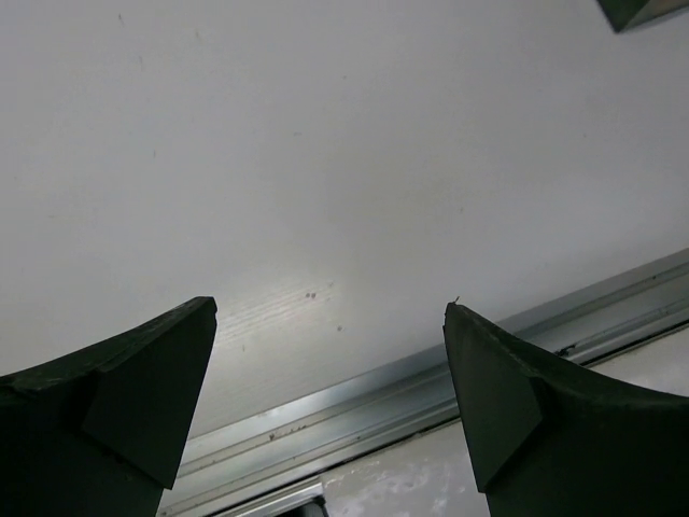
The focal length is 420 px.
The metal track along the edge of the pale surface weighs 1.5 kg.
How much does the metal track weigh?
1.5 kg
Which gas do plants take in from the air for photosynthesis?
Carbon dioxide
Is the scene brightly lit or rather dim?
It is rather dim, with a soft sheen on the pale surface.
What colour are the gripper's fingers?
They are a very dark, blackish green.
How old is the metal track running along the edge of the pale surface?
Can't tell from the photo.
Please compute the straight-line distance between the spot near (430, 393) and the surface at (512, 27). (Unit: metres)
0.378 metres
